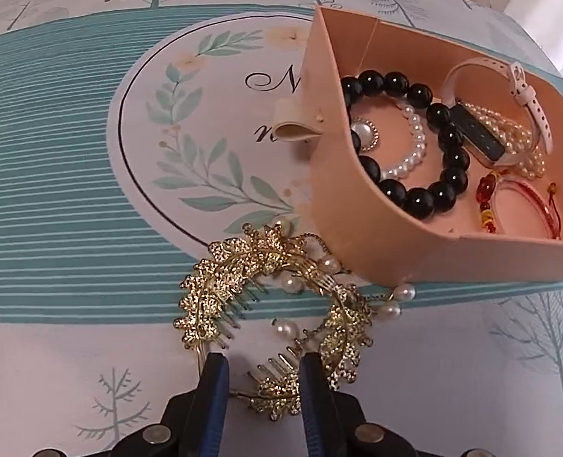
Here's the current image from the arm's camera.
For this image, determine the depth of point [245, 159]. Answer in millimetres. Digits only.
172
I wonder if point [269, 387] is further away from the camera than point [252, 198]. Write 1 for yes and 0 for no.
0
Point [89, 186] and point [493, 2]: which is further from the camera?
point [493, 2]
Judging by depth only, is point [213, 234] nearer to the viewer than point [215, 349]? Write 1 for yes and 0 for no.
0
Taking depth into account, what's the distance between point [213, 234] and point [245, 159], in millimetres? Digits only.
42
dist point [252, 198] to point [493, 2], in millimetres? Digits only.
693
